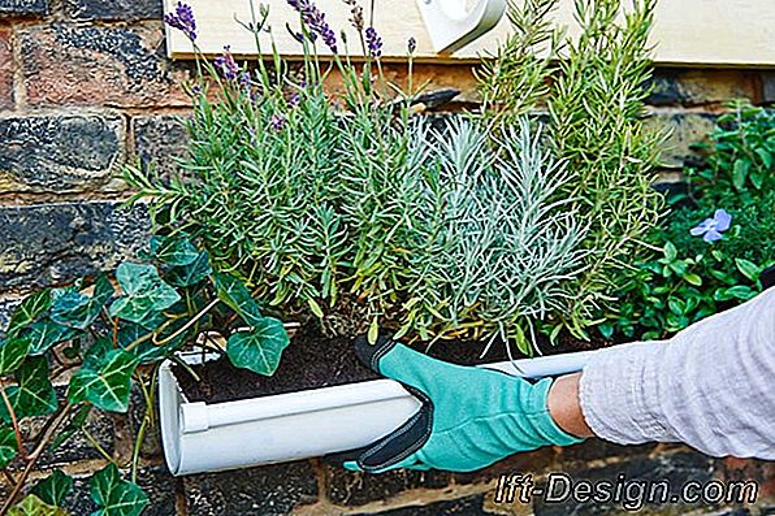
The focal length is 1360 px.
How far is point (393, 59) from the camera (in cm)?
165.9
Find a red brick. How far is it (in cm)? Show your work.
Position in the image: (99, 66)
Edges: (22, 59), (187, 76)
Size in pixels = √((187 - 22)² + (76 - 59)²) = 166 px
Actual size ≈ 19.0 cm
Depth = focal length × actual size / size in pixels = 1360 × 19.0 / 166 = 155.7 cm
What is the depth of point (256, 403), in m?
1.382
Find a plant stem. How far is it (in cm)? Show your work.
Position in the image: (187, 324)
Edges: (156, 345), (219, 300)
Size in pixels = √((219 - 156)² + (345 - 300)²) = 77 px
Actual size ≈ 7.9 cm
Depth = focal length × actual size / size in pixels = 1360 × 7.9 / 77 = 139.5 cm
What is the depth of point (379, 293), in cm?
146.3
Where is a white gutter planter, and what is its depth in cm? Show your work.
Position in the image: (299, 417)
Edges: (163, 441), (596, 351)
Size in pixels = √((596 - 163)² + (441 - 351)²) = 442 px
Actual size ≈ 45.5 cm
Depth = focal length × actual size / size in pixels = 1360 × 45.5 / 442 = 140.0 cm
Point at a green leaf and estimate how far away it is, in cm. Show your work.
Position in the image: (141, 293)
Edges: (121, 289), (180, 298)
Size in pixels = √((180 - 121)² + (298 - 289)²) = 60 px
Actual size ≈ 5.9 cm
Depth = focal length × actual size / size in pixels = 1360 × 5.9 / 60 = 133.7 cm
